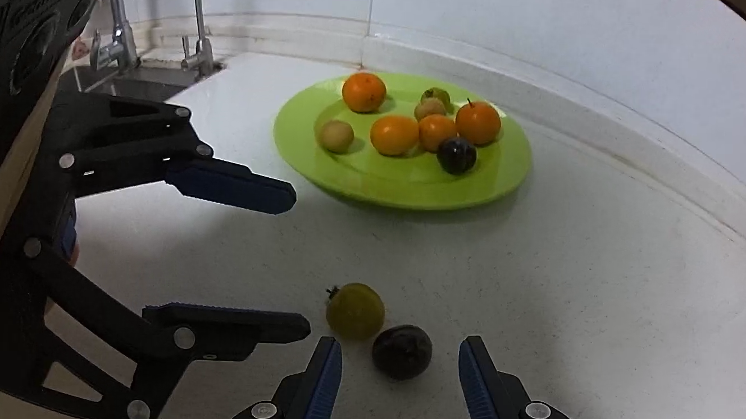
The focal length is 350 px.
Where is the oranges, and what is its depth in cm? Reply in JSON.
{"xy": [394, 134], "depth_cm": 24.8}
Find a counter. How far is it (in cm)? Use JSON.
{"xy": [592, 288], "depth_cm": 21.2}
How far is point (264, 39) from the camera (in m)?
0.414
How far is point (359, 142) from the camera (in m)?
0.275
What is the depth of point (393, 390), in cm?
15.7
